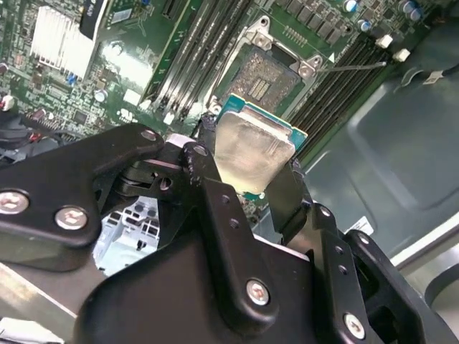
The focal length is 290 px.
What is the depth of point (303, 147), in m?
0.29
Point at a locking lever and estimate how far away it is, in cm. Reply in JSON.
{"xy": [351, 67], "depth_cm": 24.2}
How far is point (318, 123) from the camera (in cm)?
27.3
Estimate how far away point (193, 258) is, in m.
0.07
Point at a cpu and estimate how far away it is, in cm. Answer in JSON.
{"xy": [252, 147], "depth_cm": 14.4}
